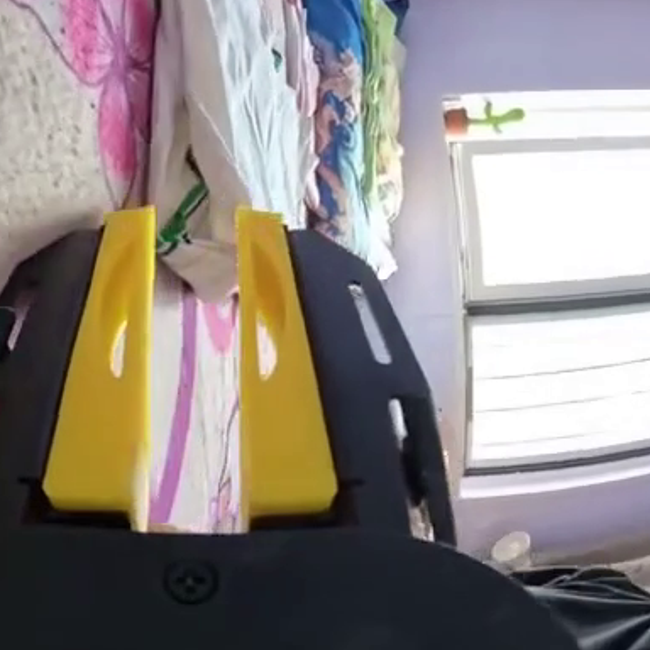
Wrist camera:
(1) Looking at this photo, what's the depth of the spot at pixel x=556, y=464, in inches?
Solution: 96.9 inches
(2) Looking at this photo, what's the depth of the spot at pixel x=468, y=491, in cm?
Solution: 238.5 centimetres
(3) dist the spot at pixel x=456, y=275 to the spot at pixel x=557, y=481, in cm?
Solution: 121.5 centimetres
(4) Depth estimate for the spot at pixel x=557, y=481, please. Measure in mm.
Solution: 2361 millimetres
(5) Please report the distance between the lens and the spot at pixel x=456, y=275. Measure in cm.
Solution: 225.5 centimetres
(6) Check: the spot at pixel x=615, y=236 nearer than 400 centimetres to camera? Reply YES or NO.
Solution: YES
